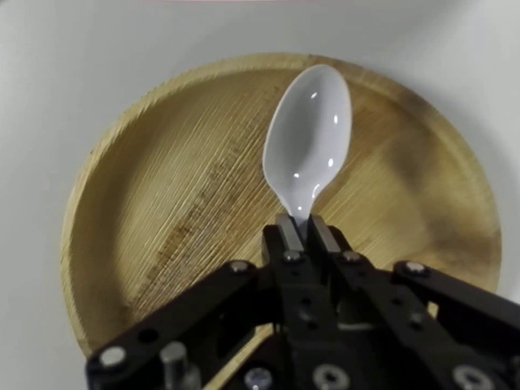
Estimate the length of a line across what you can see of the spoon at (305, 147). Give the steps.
Real size ≈ 3.6 cm
Edge pixels: (268, 130), (342, 164)
Apparent size = √((342 − 268)² + (164 − 130)²) = 81 px
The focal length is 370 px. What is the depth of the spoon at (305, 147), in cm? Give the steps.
Depth = focal length × real size ÷ apparent size = 370 × 3.6 ÷ 81 = 16.4 cm
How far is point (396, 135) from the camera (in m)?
0.208
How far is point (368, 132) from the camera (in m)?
0.211
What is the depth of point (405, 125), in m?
0.200
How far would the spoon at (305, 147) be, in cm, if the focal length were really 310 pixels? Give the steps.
Depth = focal length × real size ÷ apparent size = 310 × 3.6 ÷ 81 = 13.8 cm
